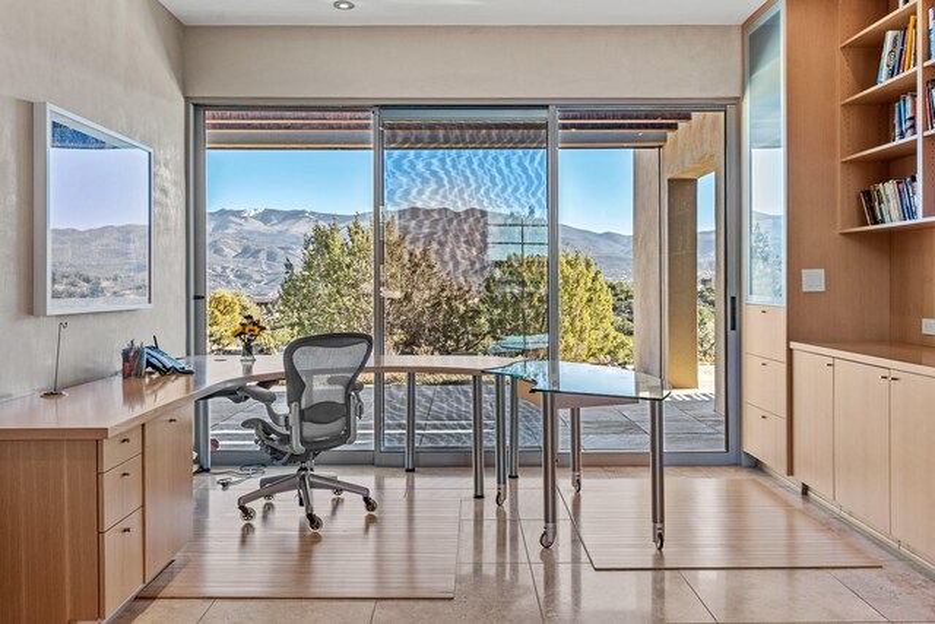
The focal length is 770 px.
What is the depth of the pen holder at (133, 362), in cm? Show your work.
Edge pixels: (133, 345), (133, 377)
Physical span: about 15.7 cm
Span in pixels = 377 - 345 = 32 px
Depth = focal length * physical span / span in pixels = 770 * 15.7 / 32 = 377.8 cm
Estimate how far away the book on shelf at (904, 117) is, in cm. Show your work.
Edge pixels: (904, 94), (904, 139)
Physical span: about 22.6 cm
Span in pixels = 139 - 94 = 45 px
Depth = focal length * physical span / span in pixels = 770 * 22.6 / 45 = 386.7 cm
